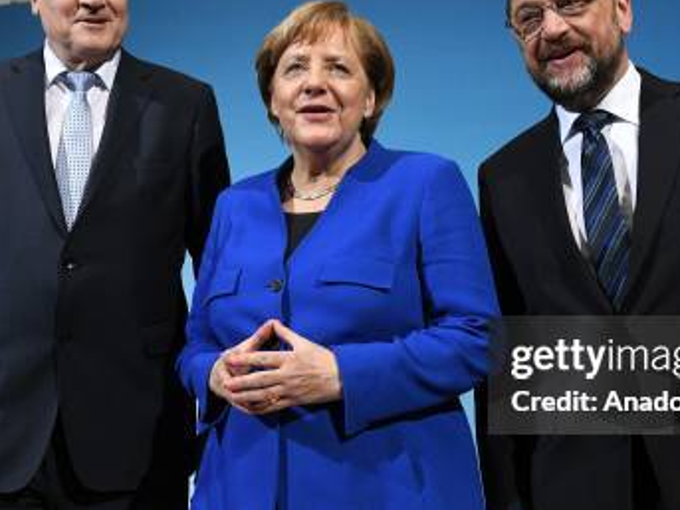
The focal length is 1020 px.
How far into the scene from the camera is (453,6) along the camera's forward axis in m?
5.15

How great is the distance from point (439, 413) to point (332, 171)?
1.28 feet

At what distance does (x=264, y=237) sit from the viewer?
4.72 feet

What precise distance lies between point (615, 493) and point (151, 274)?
82 centimetres

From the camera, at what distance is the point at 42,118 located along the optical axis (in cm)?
175

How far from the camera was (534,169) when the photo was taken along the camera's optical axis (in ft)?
4.96

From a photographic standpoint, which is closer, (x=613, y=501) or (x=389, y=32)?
(x=613, y=501)

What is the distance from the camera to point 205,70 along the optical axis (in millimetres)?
5498

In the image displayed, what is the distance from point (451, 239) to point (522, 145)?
10.7 inches

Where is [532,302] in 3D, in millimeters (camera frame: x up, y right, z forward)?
(-68, 273, 1444)

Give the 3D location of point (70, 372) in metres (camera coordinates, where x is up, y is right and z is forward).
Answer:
(-0.19, -0.43, 1.64)

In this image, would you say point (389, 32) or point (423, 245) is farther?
point (389, 32)

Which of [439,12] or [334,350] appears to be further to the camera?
[439,12]

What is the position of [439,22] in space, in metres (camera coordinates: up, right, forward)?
(1.18, 0.50, 5.16)

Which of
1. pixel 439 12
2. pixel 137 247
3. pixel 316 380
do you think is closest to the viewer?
pixel 316 380

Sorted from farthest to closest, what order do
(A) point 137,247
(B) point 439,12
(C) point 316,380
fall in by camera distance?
(B) point 439,12 → (A) point 137,247 → (C) point 316,380

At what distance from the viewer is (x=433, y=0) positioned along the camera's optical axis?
517cm

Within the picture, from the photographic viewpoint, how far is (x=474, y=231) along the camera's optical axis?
1.41 meters

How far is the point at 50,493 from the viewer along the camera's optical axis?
1.62 meters

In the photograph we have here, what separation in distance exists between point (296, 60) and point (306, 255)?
0.30m

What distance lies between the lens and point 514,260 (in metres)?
1.48

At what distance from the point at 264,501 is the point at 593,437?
441mm

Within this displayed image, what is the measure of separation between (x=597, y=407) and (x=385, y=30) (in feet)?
13.5
